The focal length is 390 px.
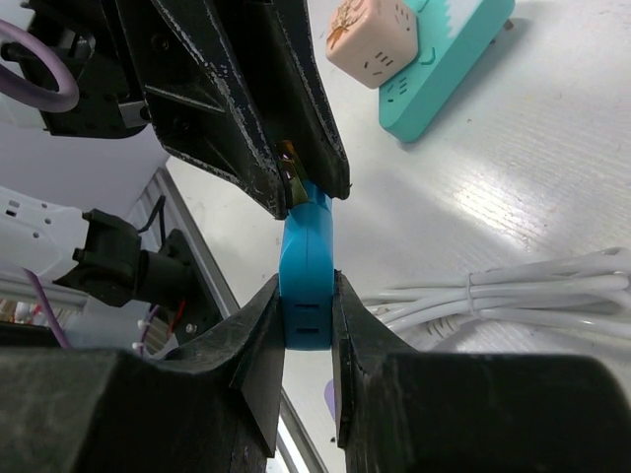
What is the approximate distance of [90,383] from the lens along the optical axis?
0.105 ft

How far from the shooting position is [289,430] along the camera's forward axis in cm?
8.3

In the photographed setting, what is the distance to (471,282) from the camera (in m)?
0.236

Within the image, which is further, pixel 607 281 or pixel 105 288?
pixel 105 288

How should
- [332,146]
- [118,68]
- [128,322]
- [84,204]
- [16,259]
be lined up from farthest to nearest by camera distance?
1. [84,204]
2. [128,322]
3. [16,259]
4. [118,68]
5. [332,146]

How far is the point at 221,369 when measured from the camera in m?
0.040

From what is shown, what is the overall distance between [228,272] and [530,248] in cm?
33.2

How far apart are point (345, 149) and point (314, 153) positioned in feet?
0.941

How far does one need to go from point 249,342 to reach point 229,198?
0.458m

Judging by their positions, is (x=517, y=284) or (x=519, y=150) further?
(x=519, y=150)

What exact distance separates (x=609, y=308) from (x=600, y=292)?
0.023 m

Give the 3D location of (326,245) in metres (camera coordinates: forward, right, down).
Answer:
(0.115, 0.001, 0.003)

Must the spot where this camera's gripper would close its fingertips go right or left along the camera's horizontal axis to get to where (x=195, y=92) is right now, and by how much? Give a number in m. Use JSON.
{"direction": "left", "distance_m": 0.040}

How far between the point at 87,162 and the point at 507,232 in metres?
0.675

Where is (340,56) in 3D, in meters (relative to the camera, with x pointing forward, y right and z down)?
(0.319, 0.014, -0.147)

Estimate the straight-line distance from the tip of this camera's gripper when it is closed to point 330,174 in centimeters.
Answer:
4.9

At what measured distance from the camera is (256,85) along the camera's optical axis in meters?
0.141

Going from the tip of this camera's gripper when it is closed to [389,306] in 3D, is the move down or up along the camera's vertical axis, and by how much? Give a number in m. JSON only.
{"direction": "down", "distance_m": 0.031}

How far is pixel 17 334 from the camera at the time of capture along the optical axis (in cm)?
71.1

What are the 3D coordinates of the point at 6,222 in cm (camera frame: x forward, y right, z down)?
(34.5, -28.6, -1.1)

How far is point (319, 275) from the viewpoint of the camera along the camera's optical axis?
112 mm

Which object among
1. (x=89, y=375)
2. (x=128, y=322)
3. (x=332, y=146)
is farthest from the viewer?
(x=128, y=322)

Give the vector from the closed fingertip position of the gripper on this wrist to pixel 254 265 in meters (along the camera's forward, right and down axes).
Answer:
(0.287, -0.072, 0.016)

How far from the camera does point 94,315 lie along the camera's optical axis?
0.702m

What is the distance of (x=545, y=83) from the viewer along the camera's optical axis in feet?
0.920

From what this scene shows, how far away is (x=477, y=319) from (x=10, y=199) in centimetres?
41.3

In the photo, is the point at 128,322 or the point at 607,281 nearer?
the point at 607,281
